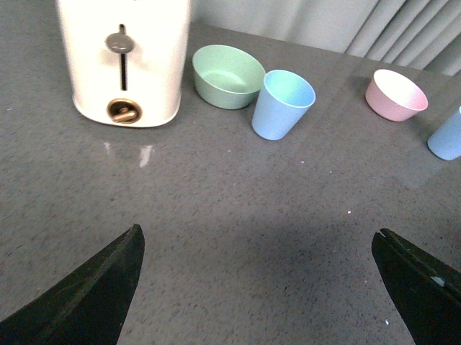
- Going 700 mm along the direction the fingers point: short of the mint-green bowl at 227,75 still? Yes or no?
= no
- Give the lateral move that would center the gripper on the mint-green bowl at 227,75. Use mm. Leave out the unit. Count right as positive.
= -12
